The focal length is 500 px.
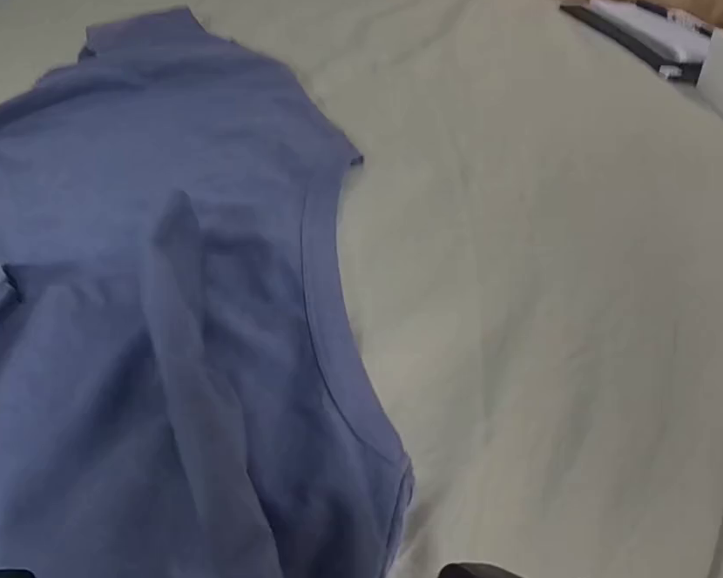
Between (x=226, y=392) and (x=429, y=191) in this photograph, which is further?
(x=429, y=191)

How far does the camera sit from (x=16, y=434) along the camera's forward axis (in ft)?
0.60

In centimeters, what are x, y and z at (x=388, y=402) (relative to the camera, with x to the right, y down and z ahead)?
(1.2, 4.6, 20.0)

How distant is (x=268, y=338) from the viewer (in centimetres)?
21.4

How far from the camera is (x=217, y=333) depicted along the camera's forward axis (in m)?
0.21

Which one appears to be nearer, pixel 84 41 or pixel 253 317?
pixel 253 317

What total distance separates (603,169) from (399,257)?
163mm

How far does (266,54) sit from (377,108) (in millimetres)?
125

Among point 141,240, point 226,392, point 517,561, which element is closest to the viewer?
point 517,561

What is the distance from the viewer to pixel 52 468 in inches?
7.05

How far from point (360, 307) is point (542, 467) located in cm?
10.5

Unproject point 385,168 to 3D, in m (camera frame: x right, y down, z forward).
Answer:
(0.016, -0.070, 0.290)

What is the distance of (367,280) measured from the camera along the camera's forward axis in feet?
0.78

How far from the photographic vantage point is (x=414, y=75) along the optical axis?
0.36 meters

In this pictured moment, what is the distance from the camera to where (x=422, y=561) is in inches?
6.36

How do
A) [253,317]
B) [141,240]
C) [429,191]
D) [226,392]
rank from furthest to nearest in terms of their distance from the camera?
[429,191] → [141,240] → [253,317] → [226,392]

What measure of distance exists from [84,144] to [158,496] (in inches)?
10.45

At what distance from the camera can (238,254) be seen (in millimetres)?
244

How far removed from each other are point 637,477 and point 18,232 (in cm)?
36.0

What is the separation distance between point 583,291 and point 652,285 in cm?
4.6

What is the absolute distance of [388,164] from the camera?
292 mm

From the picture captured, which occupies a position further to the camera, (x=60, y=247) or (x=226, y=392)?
(x=60, y=247)

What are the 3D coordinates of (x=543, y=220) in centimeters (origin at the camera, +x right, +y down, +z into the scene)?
(10.2, -3.9, 26.9)
